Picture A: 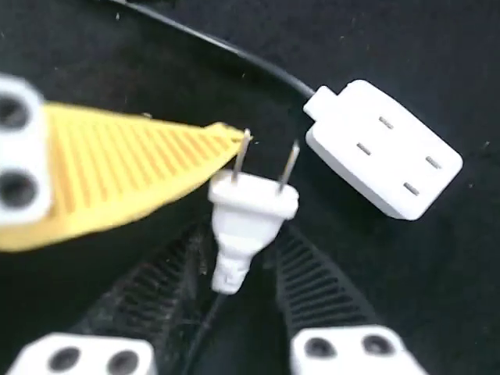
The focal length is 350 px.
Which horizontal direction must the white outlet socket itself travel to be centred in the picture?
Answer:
left
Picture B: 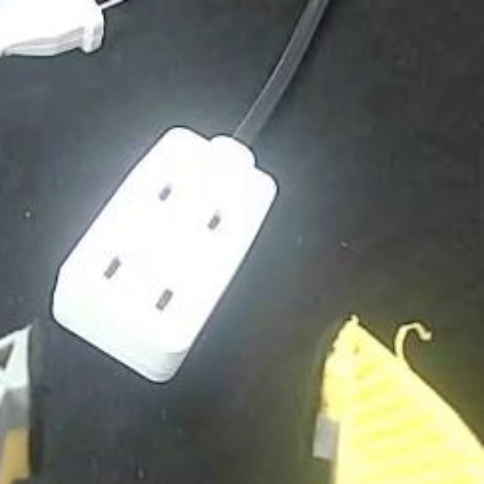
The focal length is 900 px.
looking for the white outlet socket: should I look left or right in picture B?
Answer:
left
